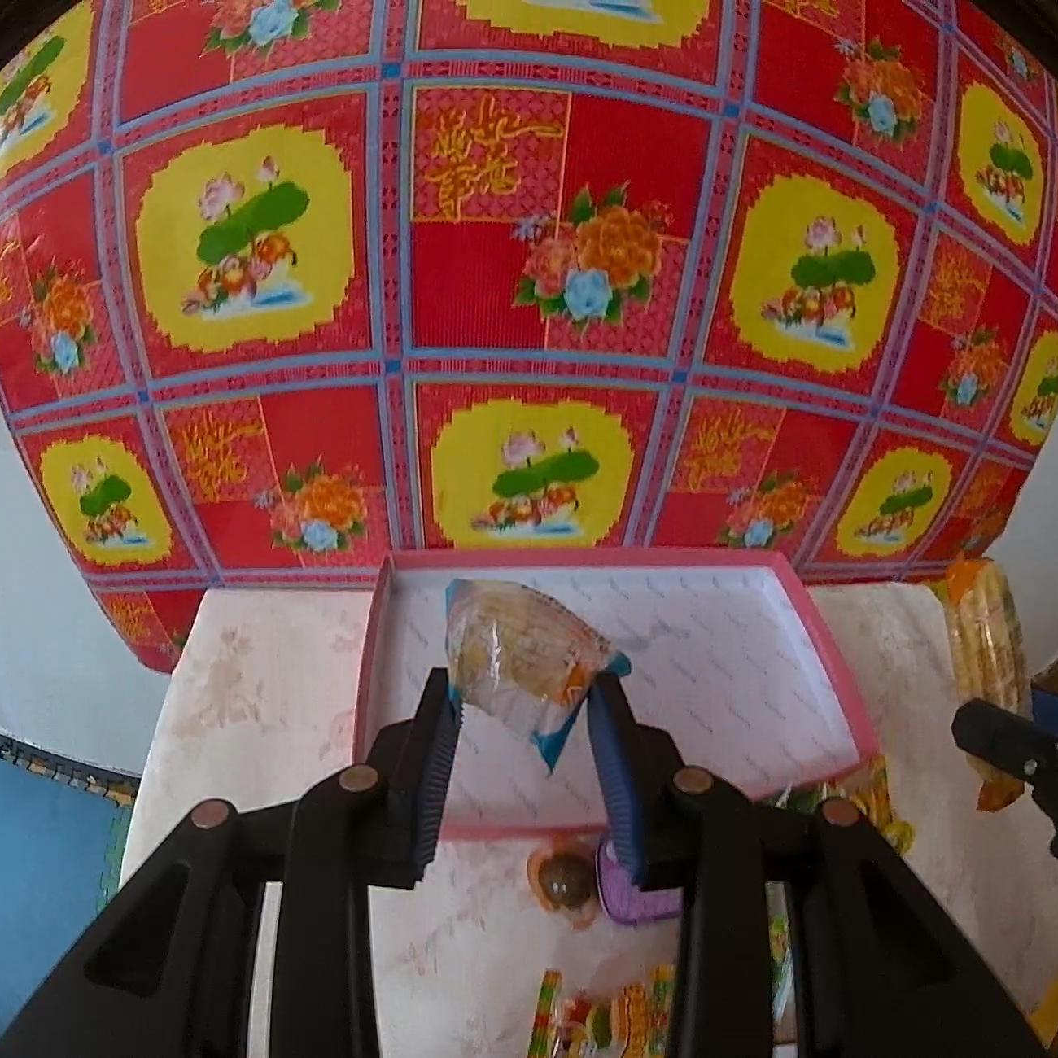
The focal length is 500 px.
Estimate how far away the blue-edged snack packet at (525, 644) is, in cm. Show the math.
Actual size ~ 3.4 cm
Endpoints: (477, 707), (559, 603)
Size in pixels = sqrt((559 - 477)**2 + (707 - 603)**2) = 132 px
Depth = focal length * actual size / size in pixels = 500 * 3.4 / 132 = 12.9 cm
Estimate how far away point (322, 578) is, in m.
0.320
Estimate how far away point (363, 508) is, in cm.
28.4
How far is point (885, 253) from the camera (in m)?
0.185
